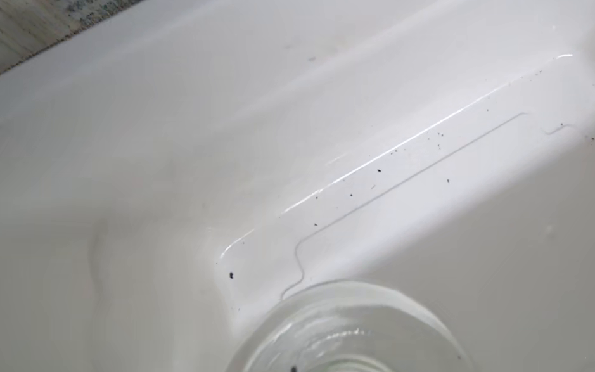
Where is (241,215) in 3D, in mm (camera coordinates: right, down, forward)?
(-31, 15, 253)

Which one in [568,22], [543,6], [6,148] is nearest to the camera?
[6,148]

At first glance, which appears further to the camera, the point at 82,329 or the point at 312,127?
the point at 312,127

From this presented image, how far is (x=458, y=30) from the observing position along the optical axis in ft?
0.59

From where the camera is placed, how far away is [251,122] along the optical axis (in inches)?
6.81

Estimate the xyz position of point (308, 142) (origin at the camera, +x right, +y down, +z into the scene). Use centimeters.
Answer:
(0.6, -2.0, 21.0)

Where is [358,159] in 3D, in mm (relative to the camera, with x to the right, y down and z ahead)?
(39, -16, 261)

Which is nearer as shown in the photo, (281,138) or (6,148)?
(6,148)

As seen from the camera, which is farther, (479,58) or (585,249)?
(585,249)

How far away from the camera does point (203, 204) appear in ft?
0.70

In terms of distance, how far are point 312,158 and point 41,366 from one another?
137mm

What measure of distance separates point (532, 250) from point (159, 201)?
208mm

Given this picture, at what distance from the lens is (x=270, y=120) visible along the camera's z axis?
17.8 centimetres

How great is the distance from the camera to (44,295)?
0.507 ft

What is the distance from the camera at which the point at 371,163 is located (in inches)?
10.51

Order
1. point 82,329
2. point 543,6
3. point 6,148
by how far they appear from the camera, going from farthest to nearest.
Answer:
1. point 543,6
2. point 82,329
3. point 6,148

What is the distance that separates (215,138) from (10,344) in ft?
0.28

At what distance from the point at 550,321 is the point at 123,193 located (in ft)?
0.76

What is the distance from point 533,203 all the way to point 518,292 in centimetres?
5.1

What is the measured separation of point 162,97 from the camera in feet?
0.46

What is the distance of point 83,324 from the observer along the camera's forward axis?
0.16 meters

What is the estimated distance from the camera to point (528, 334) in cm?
23.5

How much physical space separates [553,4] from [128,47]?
19.6 cm
